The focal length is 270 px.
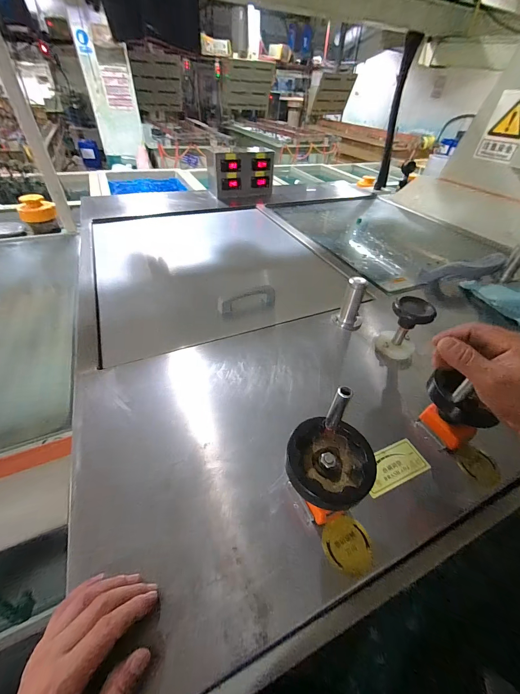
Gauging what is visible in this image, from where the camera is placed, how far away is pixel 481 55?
1.254m

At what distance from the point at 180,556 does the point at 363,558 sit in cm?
21.1

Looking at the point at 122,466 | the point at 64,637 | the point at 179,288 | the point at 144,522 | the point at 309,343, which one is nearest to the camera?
the point at 64,637

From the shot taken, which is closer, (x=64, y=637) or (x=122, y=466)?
(x=64, y=637)

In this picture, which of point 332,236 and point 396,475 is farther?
point 332,236

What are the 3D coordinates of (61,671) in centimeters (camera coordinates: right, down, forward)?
(-15.3, 25.1, 21.1)

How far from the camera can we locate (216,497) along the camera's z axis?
1.166ft

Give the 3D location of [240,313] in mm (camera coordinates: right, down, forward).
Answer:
(-48, -85, 688)

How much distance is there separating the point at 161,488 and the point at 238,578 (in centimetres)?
14.1

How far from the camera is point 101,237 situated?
3.491 feet

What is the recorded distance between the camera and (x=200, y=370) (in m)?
0.512

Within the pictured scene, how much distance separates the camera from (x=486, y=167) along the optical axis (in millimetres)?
1108

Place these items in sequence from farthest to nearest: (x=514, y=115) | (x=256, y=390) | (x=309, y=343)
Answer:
(x=514, y=115)
(x=309, y=343)
(x=256, y=390)

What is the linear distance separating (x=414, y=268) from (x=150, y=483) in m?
0.943

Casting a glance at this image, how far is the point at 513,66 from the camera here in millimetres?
959

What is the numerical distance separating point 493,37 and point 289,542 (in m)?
2.109

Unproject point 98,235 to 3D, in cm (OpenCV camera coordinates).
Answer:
(-62.5, -43.2, 106.0)

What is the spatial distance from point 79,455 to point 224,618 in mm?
278

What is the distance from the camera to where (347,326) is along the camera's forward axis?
2.138ft

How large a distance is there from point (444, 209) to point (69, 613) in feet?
5.702

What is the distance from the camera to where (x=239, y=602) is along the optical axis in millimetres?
287

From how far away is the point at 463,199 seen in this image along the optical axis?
47.91 inches
